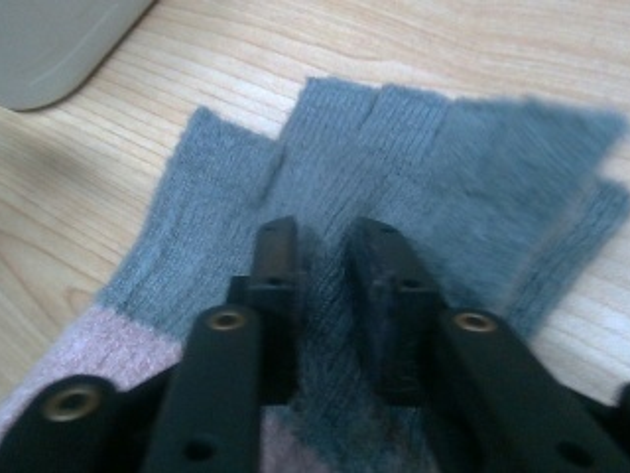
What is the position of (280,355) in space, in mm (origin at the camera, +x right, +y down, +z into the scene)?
(-6, 21, 76)

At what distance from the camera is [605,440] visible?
0.05m

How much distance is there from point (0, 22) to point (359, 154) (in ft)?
0.43

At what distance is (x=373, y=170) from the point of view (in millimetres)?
119

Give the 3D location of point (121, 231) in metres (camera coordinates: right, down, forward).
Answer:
(-0.068, -0.002, 0.146)

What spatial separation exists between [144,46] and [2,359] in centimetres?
13.6

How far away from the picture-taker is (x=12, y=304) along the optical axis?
0.14m

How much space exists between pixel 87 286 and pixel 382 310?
0.353ft

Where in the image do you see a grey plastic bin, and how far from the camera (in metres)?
[14, 40], 0.144 metres

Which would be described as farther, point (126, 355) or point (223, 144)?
point (223, 144)

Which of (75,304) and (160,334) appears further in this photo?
(75,304)

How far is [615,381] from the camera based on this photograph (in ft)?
0.36

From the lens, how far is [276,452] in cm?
8.9

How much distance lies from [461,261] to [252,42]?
127 millimetres

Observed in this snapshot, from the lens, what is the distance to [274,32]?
0.17 metres

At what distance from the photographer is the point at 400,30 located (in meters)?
0.17

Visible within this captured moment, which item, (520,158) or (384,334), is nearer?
(384,334)

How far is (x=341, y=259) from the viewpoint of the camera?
107 millimetres
